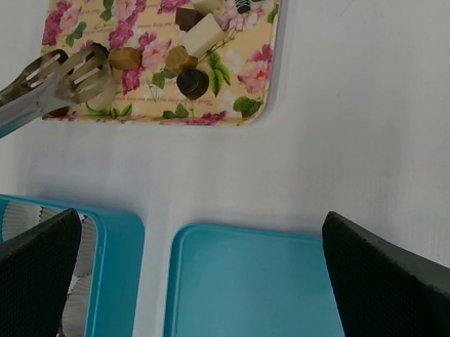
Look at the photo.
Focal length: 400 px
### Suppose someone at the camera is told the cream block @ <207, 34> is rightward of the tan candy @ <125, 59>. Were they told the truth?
yes

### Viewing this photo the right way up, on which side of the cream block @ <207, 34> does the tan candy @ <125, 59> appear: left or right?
left

